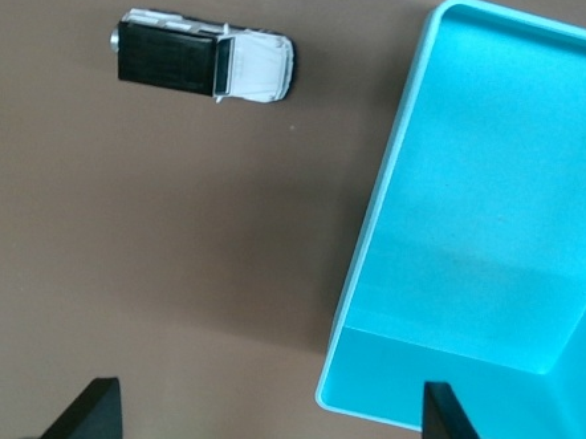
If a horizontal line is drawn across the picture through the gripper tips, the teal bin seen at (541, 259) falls above it.
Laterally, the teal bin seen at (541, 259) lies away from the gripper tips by 21.7 centimetres to the right.
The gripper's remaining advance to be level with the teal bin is 28.4 centimetres.
